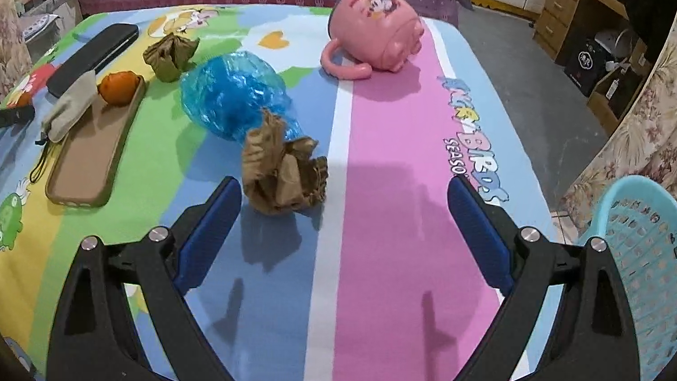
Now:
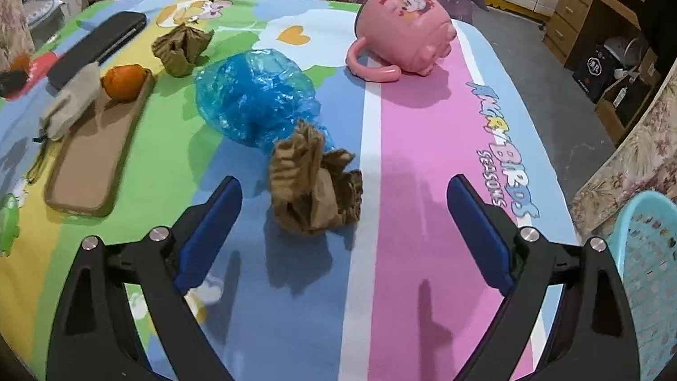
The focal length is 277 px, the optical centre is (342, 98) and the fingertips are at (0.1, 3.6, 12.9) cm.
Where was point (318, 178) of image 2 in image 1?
[284, 161]
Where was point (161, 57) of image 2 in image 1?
[151, 64]
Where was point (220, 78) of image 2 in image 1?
[201, 79]
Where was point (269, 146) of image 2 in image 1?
[244, 137]
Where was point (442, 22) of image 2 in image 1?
[408, 20]
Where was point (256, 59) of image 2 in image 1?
[231, 61]
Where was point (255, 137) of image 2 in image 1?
[232, 130]
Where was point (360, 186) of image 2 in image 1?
[326, 170]
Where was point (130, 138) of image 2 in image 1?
[124, 137]
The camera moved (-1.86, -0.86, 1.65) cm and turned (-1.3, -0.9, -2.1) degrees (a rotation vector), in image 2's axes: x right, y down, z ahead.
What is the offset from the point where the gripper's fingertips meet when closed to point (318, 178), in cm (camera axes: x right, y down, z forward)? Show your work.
In image 1: (284, 161)
Lens distortion: small
Corrected for the turn = (284, 161) rotated by (1.3, 0.9, 2.1) degrees = (287, 152)
Parallax in x = 287 - 318 = -31 px
Pixels from centre = 287 - 342 = -55 px
Depth = (focal length * move right - pixels from centre * move ahead) / parallax = (277 * (-1.86) - (-55) * 1.65) / (-31) = (-515.22 - (-90.75)) / (-31) = -424.47 / (-31) = 13.7 cm
Right of the camera = (x - centre x) * depth / focal length = (318 - 342) * 13.7 / 277 = -1.2 cm
Down from the camera = (y - centre y) * depth / focal length = (178 - 98) * 13.7 / 277 = 4.0 cm
Offset = (right, down, depth) - fingertips = (-1.2, 4.0, 13.7) - (0.1, 3.6, 12.9) = (-1.3, 0.4, 0.8) cm
Between the fingers? maybe
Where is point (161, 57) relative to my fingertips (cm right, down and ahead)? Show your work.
In image 1: (151, 64)
Lens distortion: too large to triangulate
Estimated depth: about 20.6 cm
Right of the camera: about -16.2 cm
Down from the camera: about -3.7 cm
Offset = (right, down, depth) - fingertips = (-16.2, -3.7, 20.6) - (0.1, 3.6, 12.9) = (-16.3, -7.3, 7.7) cm
Between the fingers? no
